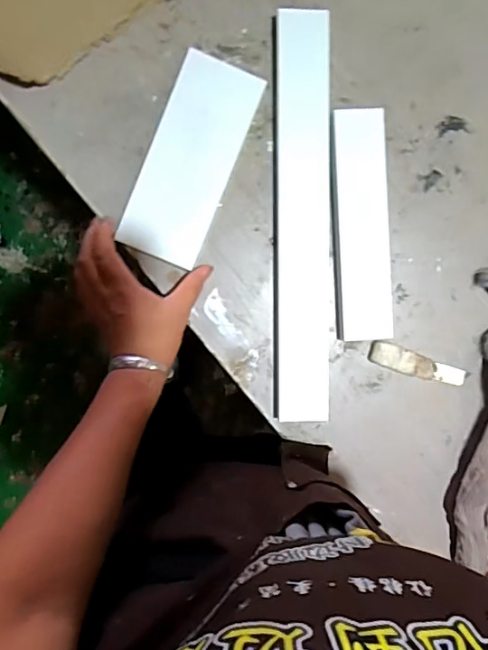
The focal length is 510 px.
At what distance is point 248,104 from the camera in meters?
0.474

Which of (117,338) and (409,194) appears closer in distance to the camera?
(117,338)

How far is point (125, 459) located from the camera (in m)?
0.397

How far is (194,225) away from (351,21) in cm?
24.8

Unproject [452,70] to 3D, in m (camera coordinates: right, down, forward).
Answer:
(0.205, -0.250, 0.498)

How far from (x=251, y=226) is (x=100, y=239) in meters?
0.144

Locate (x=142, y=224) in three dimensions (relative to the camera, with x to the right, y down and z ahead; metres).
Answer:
(-0.095, -0.094, 0.475)

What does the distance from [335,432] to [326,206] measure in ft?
0.744

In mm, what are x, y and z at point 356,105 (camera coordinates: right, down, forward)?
(108, -212, 489)

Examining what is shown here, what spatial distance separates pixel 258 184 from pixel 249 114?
0.211 feet

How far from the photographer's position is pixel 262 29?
484 millimetres

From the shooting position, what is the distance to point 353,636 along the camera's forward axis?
0.672 ft

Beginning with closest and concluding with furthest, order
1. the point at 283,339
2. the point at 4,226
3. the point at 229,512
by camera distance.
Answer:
1. the point at 229,512
2. the point at 283,339
3. the point at 4,226

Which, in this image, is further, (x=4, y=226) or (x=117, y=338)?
(x=4, y=226)

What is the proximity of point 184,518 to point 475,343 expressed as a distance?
1.102 feet

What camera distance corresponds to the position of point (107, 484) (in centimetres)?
37.2

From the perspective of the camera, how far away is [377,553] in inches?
10.95

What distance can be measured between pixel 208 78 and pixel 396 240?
0.783 feet

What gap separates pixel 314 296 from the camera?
49.4 cm

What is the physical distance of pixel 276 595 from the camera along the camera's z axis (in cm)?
23.0

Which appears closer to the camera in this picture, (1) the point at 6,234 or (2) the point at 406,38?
(2) the point at 406,38

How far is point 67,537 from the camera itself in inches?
13.24

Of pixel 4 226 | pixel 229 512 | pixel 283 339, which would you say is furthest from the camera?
pixel 4 226
